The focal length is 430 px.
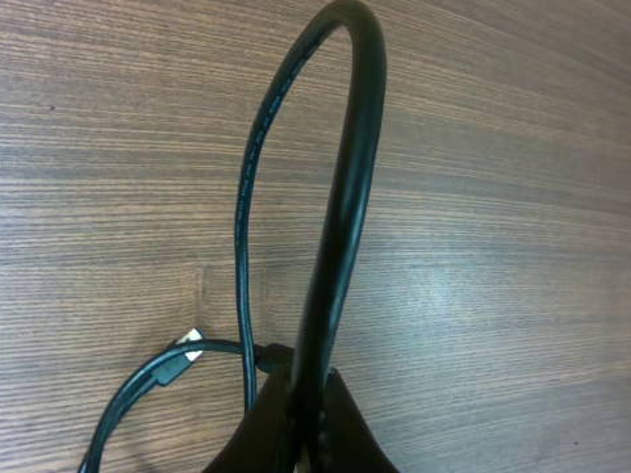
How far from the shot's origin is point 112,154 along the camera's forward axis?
0.21m

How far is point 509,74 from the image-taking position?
1.109 ft

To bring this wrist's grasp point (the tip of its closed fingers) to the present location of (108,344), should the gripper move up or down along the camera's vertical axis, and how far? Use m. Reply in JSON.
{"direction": "down", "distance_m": 0.019}

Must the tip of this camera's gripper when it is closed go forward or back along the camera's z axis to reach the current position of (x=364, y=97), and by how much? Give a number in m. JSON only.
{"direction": "back", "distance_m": 0.024}

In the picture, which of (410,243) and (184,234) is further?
(410,243)

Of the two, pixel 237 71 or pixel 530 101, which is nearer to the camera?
pixel 237 71

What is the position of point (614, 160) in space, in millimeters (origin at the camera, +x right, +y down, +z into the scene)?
(278, -70, 397)

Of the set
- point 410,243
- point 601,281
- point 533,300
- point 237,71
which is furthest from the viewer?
point 601,281

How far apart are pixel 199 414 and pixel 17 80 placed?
18.6 centimetres

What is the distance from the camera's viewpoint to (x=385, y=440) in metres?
0.28

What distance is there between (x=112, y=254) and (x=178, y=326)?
50 millimetres

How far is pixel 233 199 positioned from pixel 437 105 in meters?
0.17

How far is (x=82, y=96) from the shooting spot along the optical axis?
205 millimetres

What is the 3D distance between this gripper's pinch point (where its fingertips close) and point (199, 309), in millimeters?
145

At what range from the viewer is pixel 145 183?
21.7cm

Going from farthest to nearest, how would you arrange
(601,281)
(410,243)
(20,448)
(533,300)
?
1. (601,281)
2. (533,300)
3. (410,243)
4. (20,448)

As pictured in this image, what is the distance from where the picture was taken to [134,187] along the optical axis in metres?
0.21

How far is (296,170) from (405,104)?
0.316ft

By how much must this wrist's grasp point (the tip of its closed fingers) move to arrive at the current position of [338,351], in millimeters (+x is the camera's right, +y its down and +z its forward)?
(16, 37, 168)

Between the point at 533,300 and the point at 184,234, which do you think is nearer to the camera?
the point at 184,234

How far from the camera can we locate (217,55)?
235 millimetres

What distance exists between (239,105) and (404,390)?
20.9 centimetres

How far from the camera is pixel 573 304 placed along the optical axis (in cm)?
36.6

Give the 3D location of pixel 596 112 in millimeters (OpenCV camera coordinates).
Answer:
(255, -113, 387)

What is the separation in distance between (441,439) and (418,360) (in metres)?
0.06

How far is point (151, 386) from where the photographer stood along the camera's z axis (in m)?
0.21

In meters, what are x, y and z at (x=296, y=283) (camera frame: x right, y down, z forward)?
(-0.011, 0.028, 0.252)
